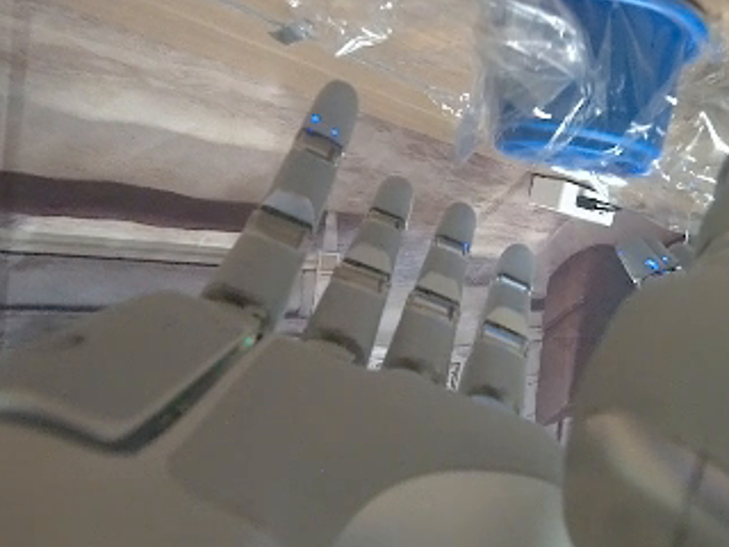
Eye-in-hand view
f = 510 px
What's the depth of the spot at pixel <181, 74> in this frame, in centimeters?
56cm.
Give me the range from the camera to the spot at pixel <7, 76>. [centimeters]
51cm.
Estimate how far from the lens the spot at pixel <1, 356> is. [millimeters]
535mm.
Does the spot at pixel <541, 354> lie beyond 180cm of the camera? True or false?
False.
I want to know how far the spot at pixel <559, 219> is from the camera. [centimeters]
85cm.
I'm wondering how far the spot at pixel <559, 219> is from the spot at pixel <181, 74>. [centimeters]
62cm.
